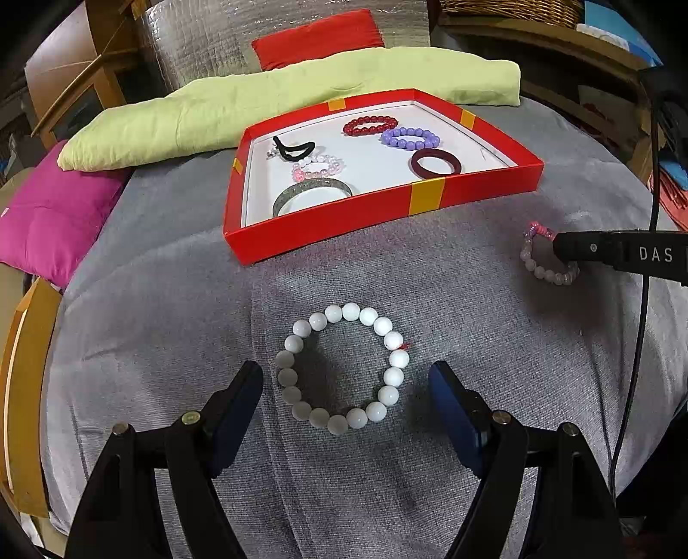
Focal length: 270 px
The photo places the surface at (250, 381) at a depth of 0.097 meters.
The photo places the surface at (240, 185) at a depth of 0.222 meters.
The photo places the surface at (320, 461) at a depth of 0.104 meters.
